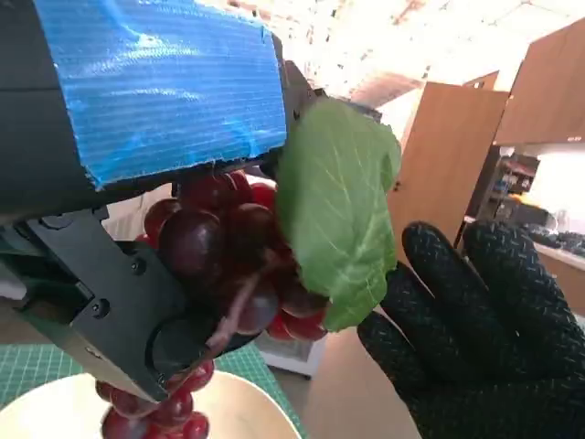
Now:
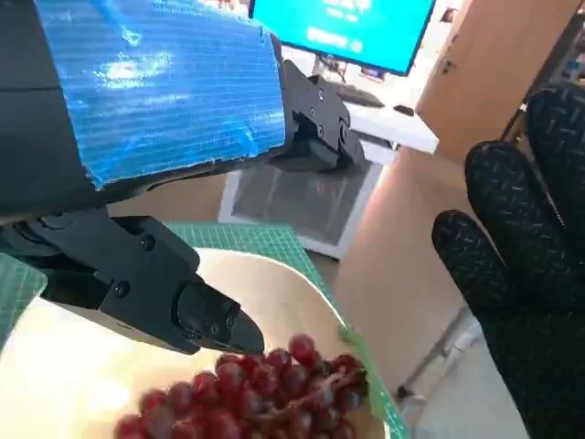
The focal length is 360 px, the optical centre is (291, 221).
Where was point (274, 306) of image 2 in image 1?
[231, 423]
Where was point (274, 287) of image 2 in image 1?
[231, 402]
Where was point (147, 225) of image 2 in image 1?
on the gripper
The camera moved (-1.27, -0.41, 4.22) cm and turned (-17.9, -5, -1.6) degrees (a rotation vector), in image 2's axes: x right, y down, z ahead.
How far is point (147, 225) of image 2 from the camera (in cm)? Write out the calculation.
In image 1: it moves with the camera, so can't triangulate
Estimated depth ≈ 8.5 cm
